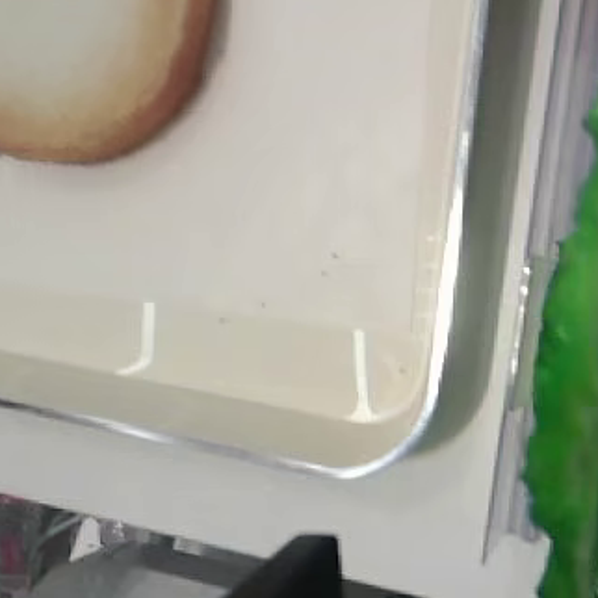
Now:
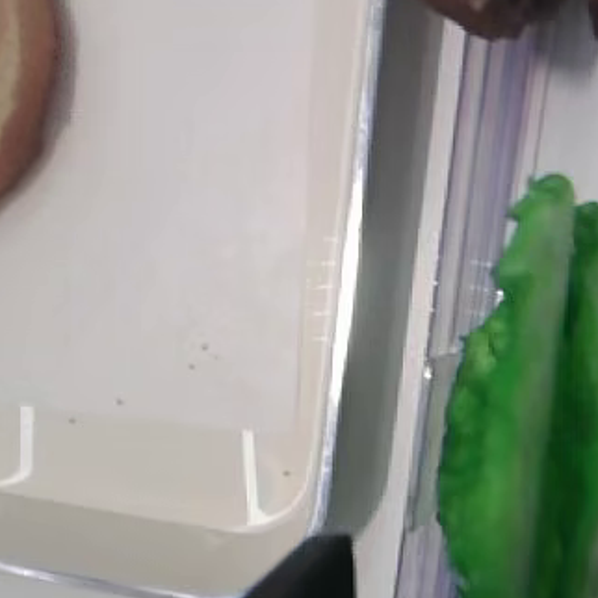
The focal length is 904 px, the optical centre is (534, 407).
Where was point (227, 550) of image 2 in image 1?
[346, 434]
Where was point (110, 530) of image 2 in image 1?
[248, 414]
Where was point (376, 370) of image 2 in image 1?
[479, 277]
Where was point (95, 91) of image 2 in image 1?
[247, 31]
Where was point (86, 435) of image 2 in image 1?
[230, 333]
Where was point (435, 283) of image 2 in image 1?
[534, 198]
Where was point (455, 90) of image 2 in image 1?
[558, 22]
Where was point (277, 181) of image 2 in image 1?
[399, 107]
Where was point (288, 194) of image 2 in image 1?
[408, 119]
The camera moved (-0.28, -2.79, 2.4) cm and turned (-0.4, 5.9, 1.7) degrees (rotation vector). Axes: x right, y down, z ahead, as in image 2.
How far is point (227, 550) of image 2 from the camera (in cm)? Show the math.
In image 1: (346, 434)
Lens distortion: small
With the camera's turn undone = (346, 434) rotated by (0.4, -5.9, -1.7) degrees = (247, 435)
Disparity in y = 435 − 550 = -115 px
Pixels from centre = 435 − 407 = 28 px
Depth = (focal length × move down − pixels from centre × move ahead) ÷ disparity = (904 × (-2.79) − 28 × 2.4) ÷ (-115) = (-2522.16 − 67.2) ÷ (-115) = -2589.36 ÷ (-115) = 22.5 cm
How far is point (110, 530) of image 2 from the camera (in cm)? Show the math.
In image 1: (248, 414)
Lens distortion: small
With the camera's turn undone = (248, 414) rotated by (0.4, -5.9, -1.7) degrees = (142, 418)
Disparity in y = 418 − 530 = -112 px
Pixels from centre = 418 − 407 = 11 px
Depth = (focal length × move down − pixels from centre × move ahead) ÷ disparity = (904 × (-2.79) − 11 × 2.4) ÷ (-112) = (-2522.16 − 26.4) ÷ (-112) = -2548.56 ÷ (-112) = 22.8 cm
